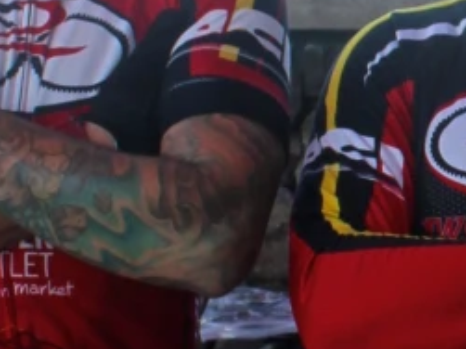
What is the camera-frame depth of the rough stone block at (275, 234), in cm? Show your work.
Opposite edges: (288, 188), (256, 285)
Actual span across the line of sight ≈ 28.2 cm
Span in the image = √((288 − 256)² + (285 − 188)²) = 102 px
Focal length ≈ 1590 px
Depth = focal length × actual span ÷ span in the image = 1590 × 28.2 ÷ 102 = 439.6 cm
